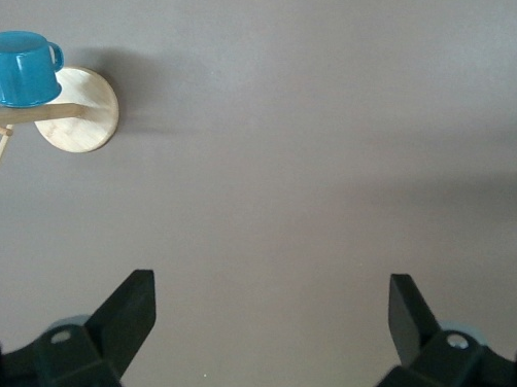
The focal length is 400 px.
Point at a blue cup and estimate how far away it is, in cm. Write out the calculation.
Position in the image: (23, 68)
Edge pixels: (19, 31), (31, 105)
Size in the image = sqrt((31 - 19)^2 + (105 - 31)^2) = 75 px
Actual size: about 8.8 cm
Distance from the camera = focal length * actual size / size in the image = 400 * 8.8 / 75 = 46.9 cm
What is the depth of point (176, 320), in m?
0.657
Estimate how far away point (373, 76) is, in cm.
59.5
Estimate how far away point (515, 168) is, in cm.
60.8
